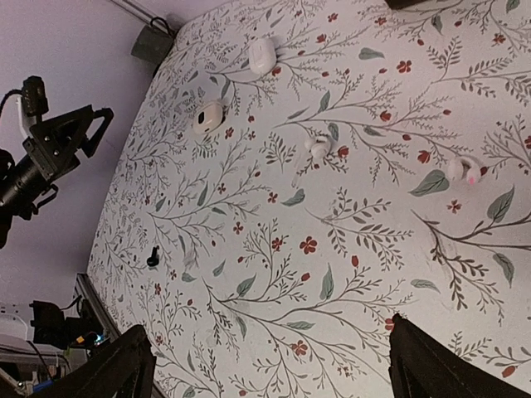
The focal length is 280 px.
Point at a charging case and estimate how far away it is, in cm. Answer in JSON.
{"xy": [209, 116], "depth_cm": 38.0}
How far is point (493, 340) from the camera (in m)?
0.14
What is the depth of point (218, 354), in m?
0.28
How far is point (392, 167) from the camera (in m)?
0.23
